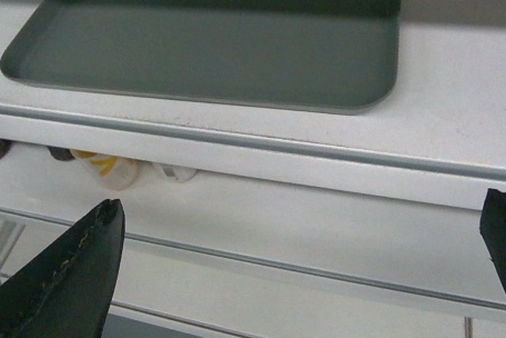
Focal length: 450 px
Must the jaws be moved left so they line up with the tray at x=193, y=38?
Yes.
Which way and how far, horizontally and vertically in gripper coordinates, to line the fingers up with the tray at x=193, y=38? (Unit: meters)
Move the gripper 0.073 meters to the left and 0.073 meters down.
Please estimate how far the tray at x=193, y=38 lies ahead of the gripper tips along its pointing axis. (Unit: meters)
0.300 meters more.
